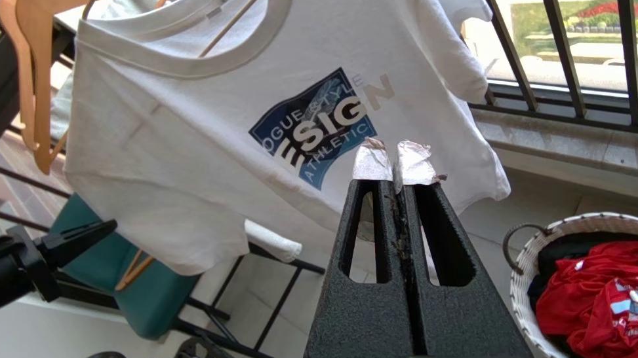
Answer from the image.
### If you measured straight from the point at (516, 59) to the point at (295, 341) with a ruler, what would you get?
It's about 4.0 feet.

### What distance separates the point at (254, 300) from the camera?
It's 5.9 feet away.

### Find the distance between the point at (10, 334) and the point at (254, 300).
It comes to 2.6 feet.

